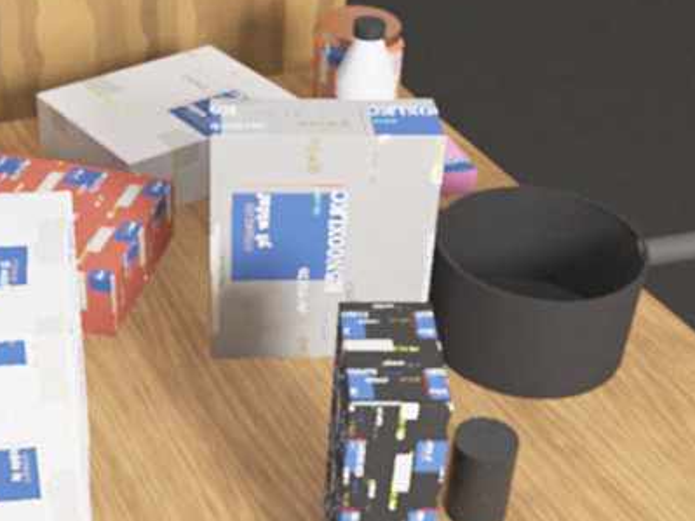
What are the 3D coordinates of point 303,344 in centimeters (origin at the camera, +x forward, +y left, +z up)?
(99.3, 3.5, -6.7)

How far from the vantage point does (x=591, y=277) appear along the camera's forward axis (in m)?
1.07

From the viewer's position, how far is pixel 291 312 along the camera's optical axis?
0.97 metres

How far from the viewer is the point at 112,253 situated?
3.290 feet

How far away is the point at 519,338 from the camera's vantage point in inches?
37.15

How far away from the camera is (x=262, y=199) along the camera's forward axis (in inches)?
35.98

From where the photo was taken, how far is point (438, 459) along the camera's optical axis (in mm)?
715

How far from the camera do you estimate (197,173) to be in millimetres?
1174

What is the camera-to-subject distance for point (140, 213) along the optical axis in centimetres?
105.5

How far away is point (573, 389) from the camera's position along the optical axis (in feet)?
3.20
